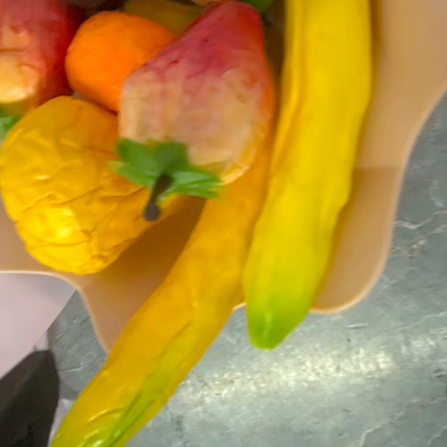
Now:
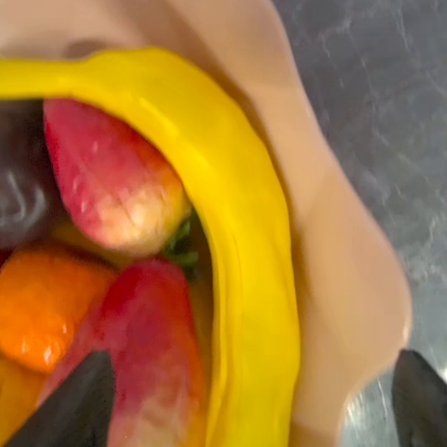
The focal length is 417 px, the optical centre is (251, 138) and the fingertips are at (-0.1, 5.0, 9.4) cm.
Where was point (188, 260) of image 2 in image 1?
out of view
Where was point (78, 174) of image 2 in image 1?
out of view
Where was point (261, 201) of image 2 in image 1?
out of view
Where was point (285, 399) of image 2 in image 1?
[354, 119]
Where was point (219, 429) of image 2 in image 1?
[289, 137]
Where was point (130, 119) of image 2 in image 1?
out of view
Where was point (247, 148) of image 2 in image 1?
out of view
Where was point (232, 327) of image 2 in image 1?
[307, 43]
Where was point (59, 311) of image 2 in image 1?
[138, 44]
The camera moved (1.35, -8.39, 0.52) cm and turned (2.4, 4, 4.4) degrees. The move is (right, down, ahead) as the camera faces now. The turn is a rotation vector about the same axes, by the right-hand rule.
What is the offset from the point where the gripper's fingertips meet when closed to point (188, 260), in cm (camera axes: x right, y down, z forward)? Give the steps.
Same point in image 1: out of view, so can't triangulate
Depth ≈ 15.8 cm
Right of the camera ≈ -2.4 cm
Down from the camera ≈ 4.3 cm
From the fingertips = (right, down, depth) - fingertips = (-2.4, 4.3, 15.8) - (-0.1, 5.0, 9.4) = (-2.3, -0.7, 6.4) cm
Between the fingers? no
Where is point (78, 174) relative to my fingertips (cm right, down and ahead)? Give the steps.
Same point in image 1: out of view, so can't triangulate
Depth ≈ 14.7 cm
Right of the camera = (x - centre x) * depth / focal length = (78 - 251) * 14.7 / 417 = -6.1 cm
Down from the camera = (y - centre y) * depth / focal length = (174 - 138) * 14.7 / 417 = 1.3 cm
From the fingertips = (right, down, depth) - fingertips = (-6.1, 1.3, 14.7) - (-0.1, 5.0, 9.4) = (-6.0, -3.7, 5.3) cm
Between the fingers? no
